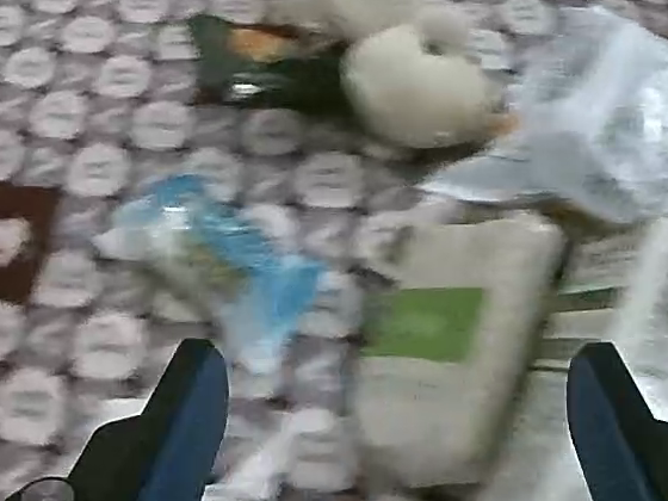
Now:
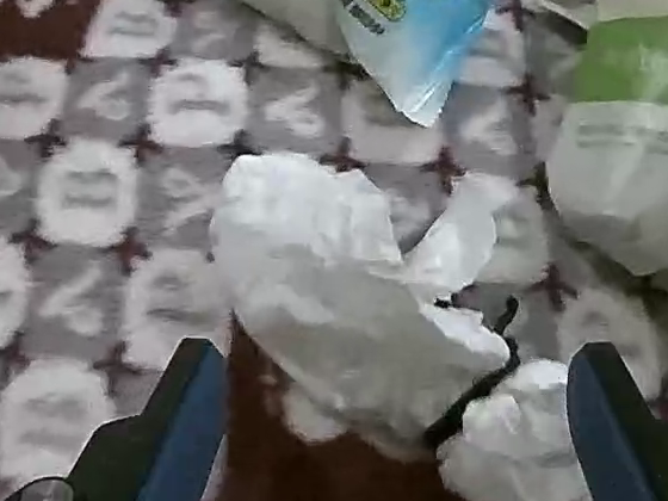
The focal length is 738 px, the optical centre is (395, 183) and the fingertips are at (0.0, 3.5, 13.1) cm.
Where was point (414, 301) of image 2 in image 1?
[230, 500]
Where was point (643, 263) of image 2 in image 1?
[416, 480]
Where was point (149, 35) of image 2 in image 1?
[80, 288]
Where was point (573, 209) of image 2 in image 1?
[364, 437]
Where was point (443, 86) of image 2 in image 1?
[282, 341]
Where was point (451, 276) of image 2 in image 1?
[260, 484]
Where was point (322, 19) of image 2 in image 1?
[196, 288]
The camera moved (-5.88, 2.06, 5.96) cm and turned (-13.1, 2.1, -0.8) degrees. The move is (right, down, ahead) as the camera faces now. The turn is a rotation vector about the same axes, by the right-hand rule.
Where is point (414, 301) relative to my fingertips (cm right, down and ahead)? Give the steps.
Same point in image 1: (230, 500)
Lens distortion: too large to triangulate
Estimated depth ≈ 13.0 cm
Right of the camera = (x − centre x) × depth ÷ focal length = (414 − 395) × 13.0 ÷ 738 = 0.3 cm
Down from the camera = (y − centre y) × depth ÷ focal length = (301 − 183) × 13.0 ÷ 738 = 2.1 cm
Offset = (right, down, depth) − fingertips = (0.3, 2.1, 13.0) − (0.0, 3.5, 13.1) = (0.3, -1.4, -0.1) cm
Between the fingers? maybe
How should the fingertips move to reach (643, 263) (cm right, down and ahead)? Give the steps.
Same point in image 1: (416, 480)
Lens distortion: significant, but it mostly cancels in the depth
Corrected for the turn = (416, 480) rotated by (13.1, -2.1, 0.8) degrees = (386, 298)
Disparity in x = 386 − 643 = -257 px
Pixels from centre = 386 − 395 = -9 px
Depth = (focal length × move right − pixels from centre × move ahead) ÷ disparity = (738 × (-5.88) − (-9) × 5.96) ÷ (-257) = (-4339.44 − (-53.64)) ÷ (-257) = -4285.8 ÷ (-257) = 16.7 cm
Right of the camera ≈ 5.9 cm
Down from the camera ≈ 1.9 cm
Offset = (right, down, depth) − fingertips = (5.9, 1.9, 16.7) − (0.0, 3.5, 13.1) = (5.9, -1.6, 3.6) cm
Between the fingers? no
